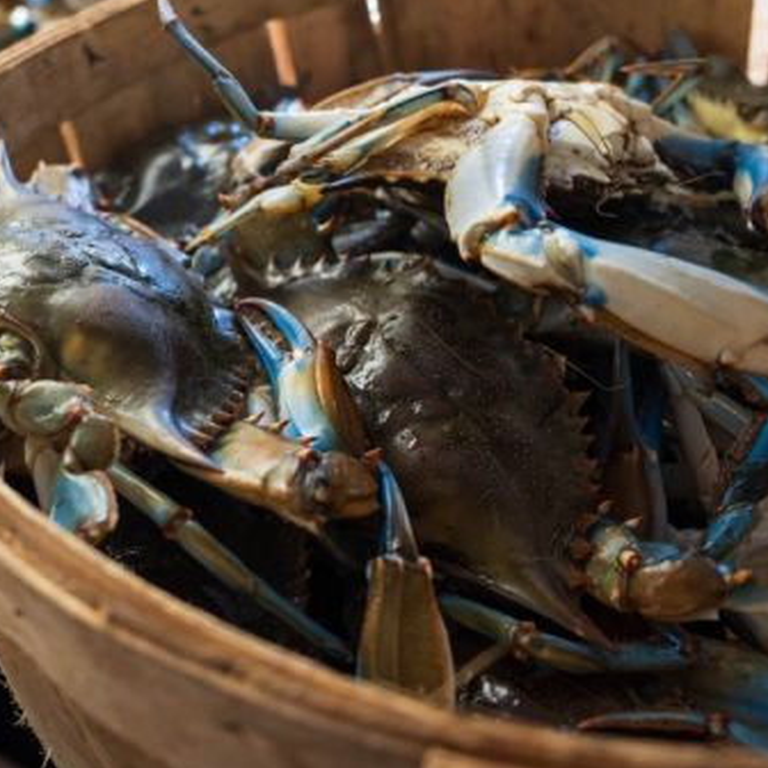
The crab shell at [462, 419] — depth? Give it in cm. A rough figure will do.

The distance from the camera to the crab shell at [462, 419] is 41 centimeters.

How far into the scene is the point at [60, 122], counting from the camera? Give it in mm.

The range from the camera to the point at [60, 122] is 550 millimeters.

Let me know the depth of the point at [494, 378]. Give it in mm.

The point at [494, 378] has a depth from the camera of 424 millimeters.

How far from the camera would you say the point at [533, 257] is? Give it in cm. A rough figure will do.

In this image, the depth of the point at [533, 257] is roughly 38 centimeters.

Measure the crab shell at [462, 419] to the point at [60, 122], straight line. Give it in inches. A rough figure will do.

The distance separating the crab shell at [462, 419] and the point at [60, 122] is roughly 8 inches.

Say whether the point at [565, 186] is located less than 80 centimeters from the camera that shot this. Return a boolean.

true

